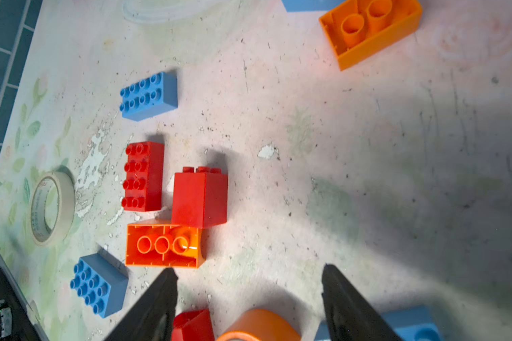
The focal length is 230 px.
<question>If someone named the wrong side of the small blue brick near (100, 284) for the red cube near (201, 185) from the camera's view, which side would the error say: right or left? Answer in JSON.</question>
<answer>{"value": "left"}</answer>
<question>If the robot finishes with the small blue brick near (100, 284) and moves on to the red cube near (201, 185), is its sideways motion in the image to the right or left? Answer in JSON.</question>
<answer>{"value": "right"}</answer>
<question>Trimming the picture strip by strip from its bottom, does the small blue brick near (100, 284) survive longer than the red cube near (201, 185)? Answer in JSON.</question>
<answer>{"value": "no"}</answer>
